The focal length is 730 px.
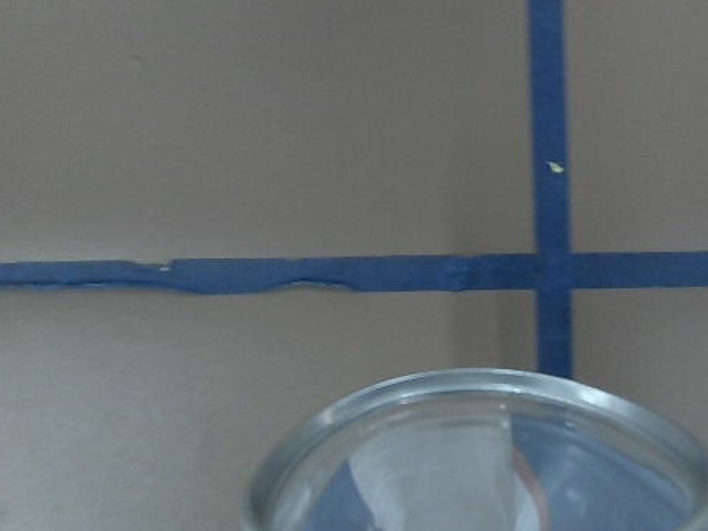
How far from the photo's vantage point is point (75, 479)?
0.213 metres

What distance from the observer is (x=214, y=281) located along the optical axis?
207 millimetres

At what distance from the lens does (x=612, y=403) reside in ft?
0.614

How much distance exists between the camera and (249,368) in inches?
8.18

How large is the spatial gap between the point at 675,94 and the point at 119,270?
0.161m

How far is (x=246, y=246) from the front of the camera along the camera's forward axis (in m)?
0.207

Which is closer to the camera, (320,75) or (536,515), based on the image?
(536,515)

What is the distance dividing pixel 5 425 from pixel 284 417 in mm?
78

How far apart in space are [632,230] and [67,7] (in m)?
0.166

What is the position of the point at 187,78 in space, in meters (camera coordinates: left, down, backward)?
(0.045, -0.051, -0.206)

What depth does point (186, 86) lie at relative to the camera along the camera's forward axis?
206 millimetres

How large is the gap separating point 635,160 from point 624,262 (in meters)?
0.028

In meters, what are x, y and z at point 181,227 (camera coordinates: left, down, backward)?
(0.047, -0.010, -0.208)

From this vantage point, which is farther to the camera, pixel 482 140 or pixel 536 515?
pixel 482 140

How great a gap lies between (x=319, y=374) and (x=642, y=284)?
9.4cm

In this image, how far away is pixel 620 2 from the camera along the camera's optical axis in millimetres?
196

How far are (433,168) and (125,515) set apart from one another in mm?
131

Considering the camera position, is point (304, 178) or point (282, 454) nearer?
point (282, 454)

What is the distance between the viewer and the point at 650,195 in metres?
0.197

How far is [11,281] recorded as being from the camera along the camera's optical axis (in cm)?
21.2

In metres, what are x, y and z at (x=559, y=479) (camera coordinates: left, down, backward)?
(-0.051, 0.053, -0.176)
